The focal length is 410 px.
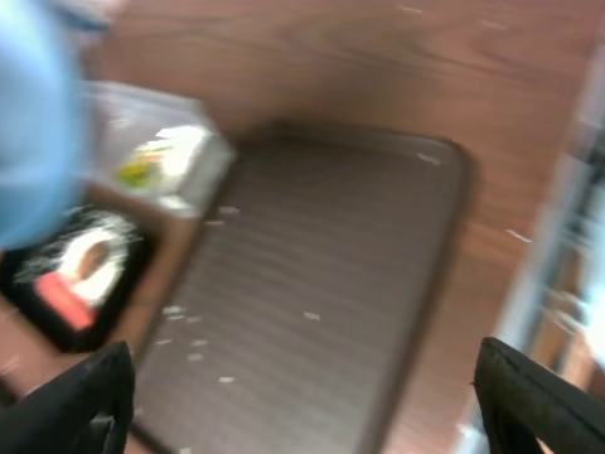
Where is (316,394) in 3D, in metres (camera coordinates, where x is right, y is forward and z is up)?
(0.014, 0.382, -0.156)

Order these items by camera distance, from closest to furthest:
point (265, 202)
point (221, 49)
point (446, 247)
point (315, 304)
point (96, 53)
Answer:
point (446, 247) < point (315, 304) < point (265, 202) < point (221, 49) < point (96, 53)

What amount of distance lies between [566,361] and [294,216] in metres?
0.290

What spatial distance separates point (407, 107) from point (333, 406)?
0.327 metres

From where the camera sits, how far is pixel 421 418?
34.0 cm

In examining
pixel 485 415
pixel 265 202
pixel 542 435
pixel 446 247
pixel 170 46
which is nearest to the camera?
pixel 542 435

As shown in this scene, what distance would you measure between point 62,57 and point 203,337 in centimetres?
31.6

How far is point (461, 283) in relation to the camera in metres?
0.367

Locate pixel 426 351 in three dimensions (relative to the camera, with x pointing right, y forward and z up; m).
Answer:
(0.109, 0.357, -0.109)

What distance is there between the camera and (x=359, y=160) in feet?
1.518

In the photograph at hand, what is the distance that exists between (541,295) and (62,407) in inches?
11.94

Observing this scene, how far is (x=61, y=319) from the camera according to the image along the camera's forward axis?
571mm

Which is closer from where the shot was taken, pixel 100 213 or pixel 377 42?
pixel 377 42

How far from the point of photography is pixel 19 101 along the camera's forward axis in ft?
0.812

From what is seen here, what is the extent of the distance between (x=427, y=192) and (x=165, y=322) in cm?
33.6

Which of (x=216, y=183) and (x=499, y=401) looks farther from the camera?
(x=216, y=183)

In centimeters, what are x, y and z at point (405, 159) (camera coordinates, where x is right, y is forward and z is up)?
(11.1, 43.8, 7.3)

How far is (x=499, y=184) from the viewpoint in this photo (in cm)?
38.5

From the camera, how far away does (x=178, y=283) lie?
0.506 metres

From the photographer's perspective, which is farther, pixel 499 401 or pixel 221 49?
pixel 221 49

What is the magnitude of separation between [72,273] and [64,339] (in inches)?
3.72

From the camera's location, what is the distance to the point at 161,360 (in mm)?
474

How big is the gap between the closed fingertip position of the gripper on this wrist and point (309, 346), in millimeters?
319

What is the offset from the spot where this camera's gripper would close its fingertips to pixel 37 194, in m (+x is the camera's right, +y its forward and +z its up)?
(-0.168, 0.163, 0.055)

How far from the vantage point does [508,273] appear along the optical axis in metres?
0.352

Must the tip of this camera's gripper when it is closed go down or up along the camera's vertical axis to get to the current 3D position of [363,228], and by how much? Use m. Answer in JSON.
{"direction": "up", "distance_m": 0.032}

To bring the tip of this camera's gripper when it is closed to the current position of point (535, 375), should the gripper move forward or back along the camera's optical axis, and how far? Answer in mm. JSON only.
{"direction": "back", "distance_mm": 24}
